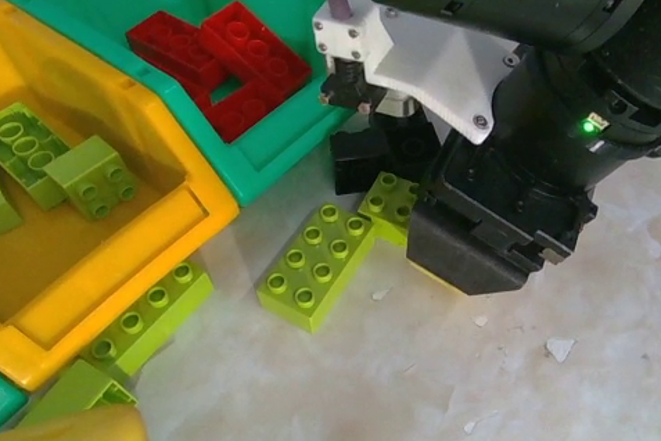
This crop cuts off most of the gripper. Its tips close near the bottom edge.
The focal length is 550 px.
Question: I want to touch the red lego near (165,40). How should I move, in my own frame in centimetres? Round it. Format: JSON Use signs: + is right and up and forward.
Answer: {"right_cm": -16, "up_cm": 3, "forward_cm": 30}

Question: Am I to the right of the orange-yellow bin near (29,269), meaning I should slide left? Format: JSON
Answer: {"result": true}

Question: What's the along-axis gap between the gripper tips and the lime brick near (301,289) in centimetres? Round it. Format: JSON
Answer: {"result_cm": 16}

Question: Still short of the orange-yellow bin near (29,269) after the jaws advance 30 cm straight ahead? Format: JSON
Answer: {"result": false}

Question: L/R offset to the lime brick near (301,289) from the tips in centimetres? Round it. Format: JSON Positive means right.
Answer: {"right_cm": -6}

